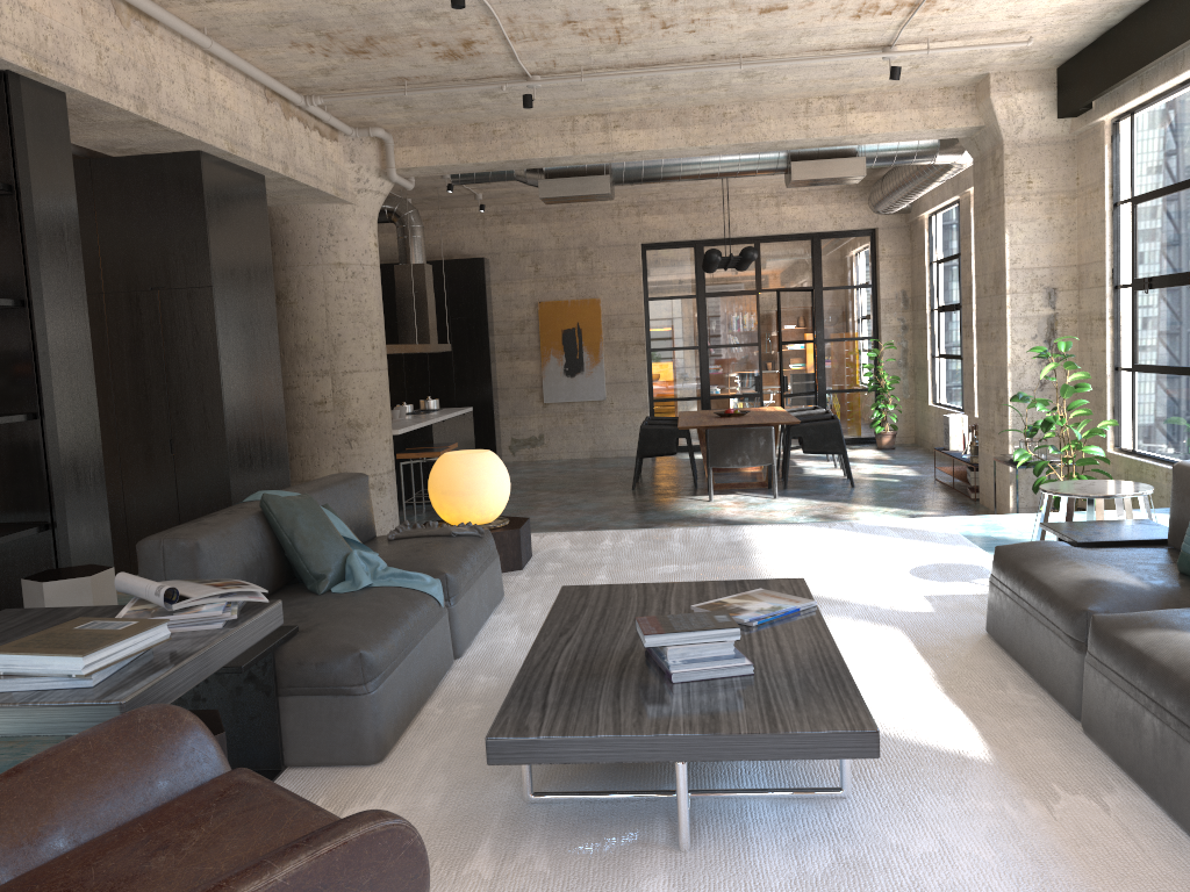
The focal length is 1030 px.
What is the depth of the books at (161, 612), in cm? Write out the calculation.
Edges: (122, 608), (235, 611)
True size ≈ 29.0 cm
Apparent size = sqrt((235 - 122)^2 + (611 - 608)^2) = 113 px
Depth = focal length * true size / apparent size = 1030 * 29.0 / 113 = 264.3 cm
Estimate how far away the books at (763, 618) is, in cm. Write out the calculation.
Edges: (694, 610), (816, 609)
True size ≈ 40.1 cm
Apparent size = sqrt((816 - 694)^2 + (610 - 609)^2) = 122 px
Depth = focal length * true size / apparent size = 1030 * 40.1 / 122 = 338.5 cm
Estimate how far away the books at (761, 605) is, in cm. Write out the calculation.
Edges: (692, 608), (816, 603)
True size ≈ 40.9 cm
Apparent size = sqrt((816 - 692)^2 + (608 - 603)^2) = 124 px
Depth = focal length * true size / apparent size = 1030 * 40.9 / 124 = 339.7 cm
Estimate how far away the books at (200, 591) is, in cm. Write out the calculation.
Edges: (116, 589), (266, 599)
True size ≈ 39.7 cm
Apparent size = sqrt((266 - 116)^2 + (599 - 589)^2) = 150 px
Depth = focal length * true size / apparent size = 1030 * 39.7 / 150 = 272.6 cm
